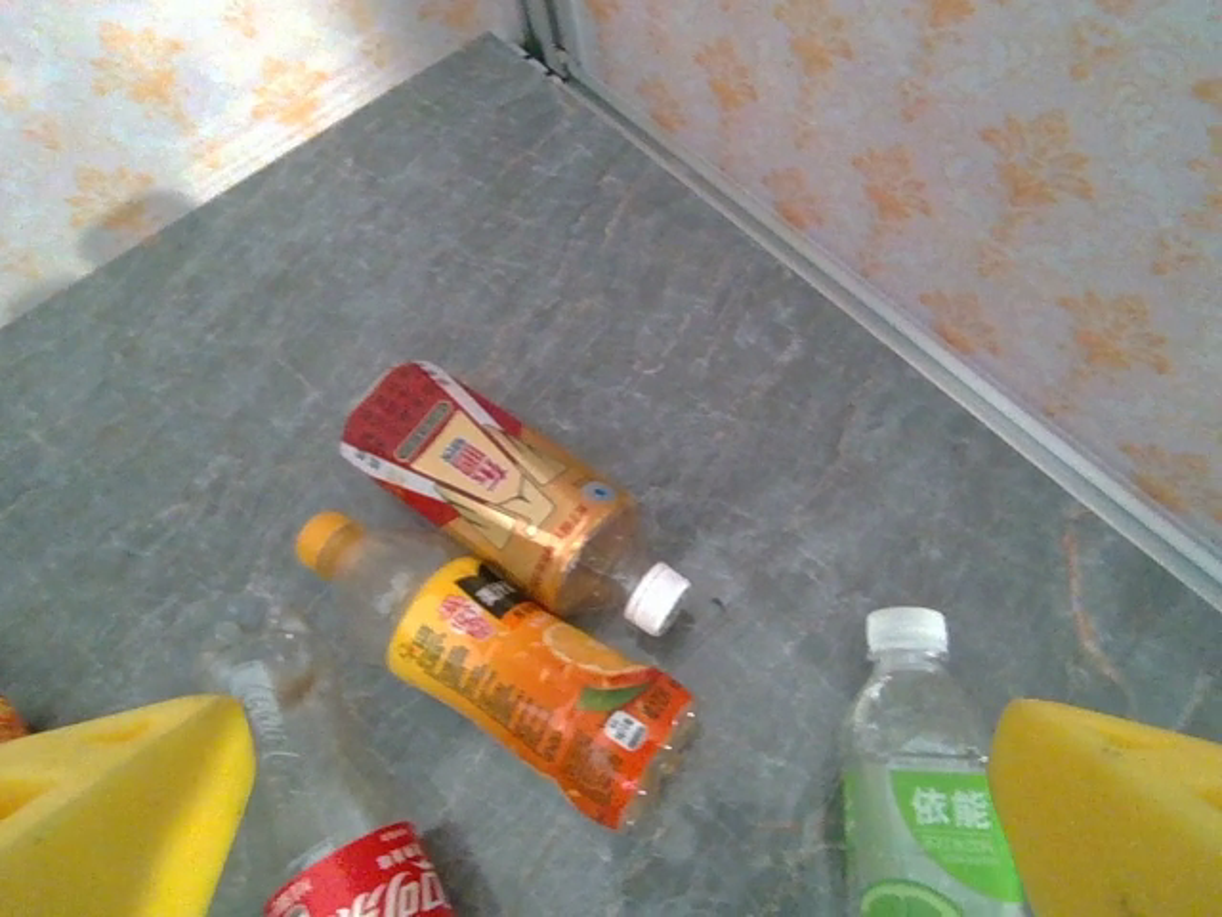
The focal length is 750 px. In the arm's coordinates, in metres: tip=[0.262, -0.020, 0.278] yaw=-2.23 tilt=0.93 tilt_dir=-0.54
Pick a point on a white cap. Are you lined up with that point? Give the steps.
White cap: pixel (652, 610)
Going straight down, the gripper lands at: (721, 800)
Error right in the picture ~ -0.023 m
Error up in the picture ~ 0.074 m
Picture right, in the arm's axes = (cos(yaw), sin(yaw)) = (cos(-2.23), sin(-2.23)) = (-0.612, -0.790)
Picture up, in the arm's axes = (-sin(yaw), cos(yaw)) = (0.790, -0.612)
Move = error right * picture right + error up * picture up = -0.023 * (-0.612, -0.790) + 0.074 * (0.790, -0.612) = (0.073, -0.027) m
Goal = tip + move = (0.262, -0.020) + (0.073, -0.027) = (0.335, -0.047) m
Distance to move = sqrt(0.073**2 + (-0.027)**2) = 0.078 m
Lined up (within 0.02 m)? 0.078 >= 0.02, so no
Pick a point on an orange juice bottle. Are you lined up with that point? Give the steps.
Orange juice bottle: pixel (604, 725)
Going straight down, the gripper lands at: (721, 800)
Error right in the picture ~ -0.040 m
Error up in the picture ~ 0.025 m
Picture right, in the arm's axes = (cos(yaw), sin(yaw)) = (cos(-2.23), sin(-2.23)) = (-0.612, -0.790)
Picture up, in the arm's axes = (-sin(yaw), cos(yaw)) = (0.790, -0.612)
Move = error right * picture right + error up * picture up = -0.040 * (-0.612, -0.790) + 0.025 * (0.790, -0.612) = (0.044, 0.016) m
Goal = tip + move = (0.262, -0.020) + (0.044, 0.016) = (0.306, -0.004) m
Distance to move = sqrt(0.044**2 + 0.016**2) = 0.047 m
Lined up (within 0.02 m)? 0.047 >= 0.02, so no
